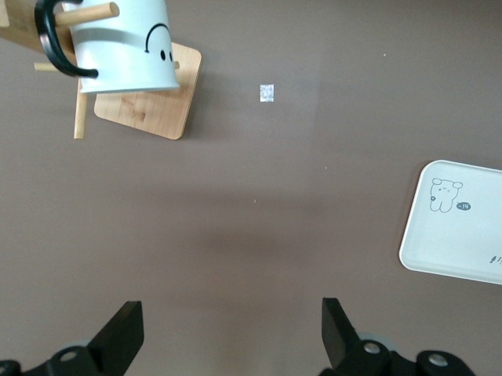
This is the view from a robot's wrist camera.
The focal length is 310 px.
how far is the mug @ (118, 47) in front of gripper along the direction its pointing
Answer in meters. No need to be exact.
0.11m
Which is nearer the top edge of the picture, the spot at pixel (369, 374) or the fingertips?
the fingertips
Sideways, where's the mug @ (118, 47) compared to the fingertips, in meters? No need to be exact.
left by 0.11m
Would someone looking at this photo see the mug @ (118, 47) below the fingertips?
no
